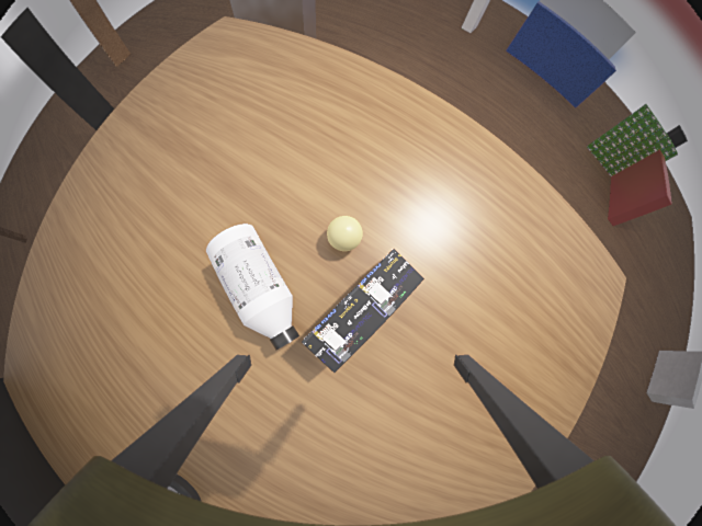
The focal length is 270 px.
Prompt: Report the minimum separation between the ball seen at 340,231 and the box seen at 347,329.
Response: ~3 cm

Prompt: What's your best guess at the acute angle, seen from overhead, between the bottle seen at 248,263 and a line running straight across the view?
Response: ~58 deg

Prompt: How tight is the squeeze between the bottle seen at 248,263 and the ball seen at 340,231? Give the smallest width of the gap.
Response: ~6 cm

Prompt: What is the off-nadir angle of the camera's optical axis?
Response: ~10 deg

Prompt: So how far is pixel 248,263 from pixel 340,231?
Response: ~10 cm

